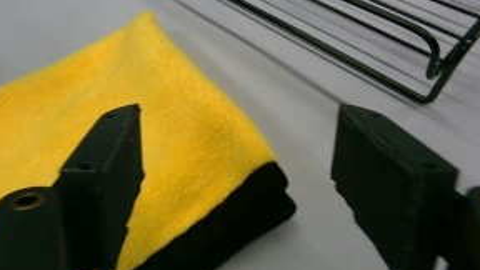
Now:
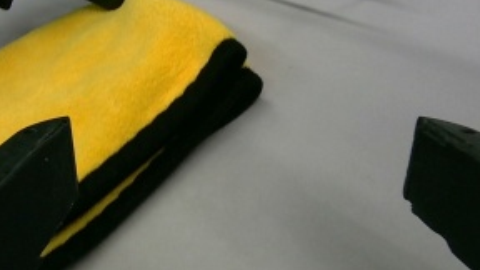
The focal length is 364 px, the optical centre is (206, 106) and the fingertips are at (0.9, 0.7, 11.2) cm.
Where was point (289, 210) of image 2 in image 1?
out of view
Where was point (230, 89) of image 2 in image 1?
[260, 213]
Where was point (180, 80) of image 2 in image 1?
[205, 196]
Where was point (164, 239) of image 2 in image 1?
out of view
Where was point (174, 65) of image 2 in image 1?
[200, 176]
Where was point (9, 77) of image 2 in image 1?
[0, 131]
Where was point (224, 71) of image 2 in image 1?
[258, 205]
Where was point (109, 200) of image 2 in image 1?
out of view
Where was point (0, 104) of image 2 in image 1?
out of view
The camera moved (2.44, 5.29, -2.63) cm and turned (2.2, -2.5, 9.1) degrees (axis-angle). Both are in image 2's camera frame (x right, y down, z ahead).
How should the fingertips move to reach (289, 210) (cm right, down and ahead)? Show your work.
In image 1: out of view, so can't triangulate
Depth ≈ 14.7 cm
Right of the camera = (x - centre x) * depth / focal length = (289 - 206) * 14.7 / 364 = 3.4 cm
Down from the camera = (y - centre y) * depth / focal length = (210 - 106) * 14.7 / 364 = 4.2 cm
From the fingertips = (right, down, depth) - fingertips = (3.4, 4.2, 14.7) - (0.9, 0.7, 11.2) = (2.5, 3.5, 3.5) cm
Between the fingers? no
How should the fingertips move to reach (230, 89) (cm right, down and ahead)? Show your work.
In image 1: (260, 213)
Lens distortion: small
Without the rotation = (260, 213) rotated by (-2.2, 2.5, -9.1) degrees = (295, 218)
Shift in y = 218 - 89 = 129 px
Pixels from centre = 218 - 106 = 112 px
Depth = (focal length * move down - pixels from centre * move ahead) / shift = (364 * 5.29 - 112 * (-2.63)) / 129 = (1925.56 - (-294.56)) / 129 = 2220.12 / 129 = 17.2 cm
Right of the camera = (x - centre x) * depth / focal length = (230 - 206) * 17.2 / 364 = 1.1 cm
Down from the camera = (y - centre y) * depth / focal length = (89 - 106) * 17.2 / 364 = -0.8 cm
From the fingertips = (right, down, depth) - fingertips = (1.1, -0.8, 17.2) - (0.9, 0.7, 11.2) = (0.2, -1.5, 6.0) cm
Between the fingers? no
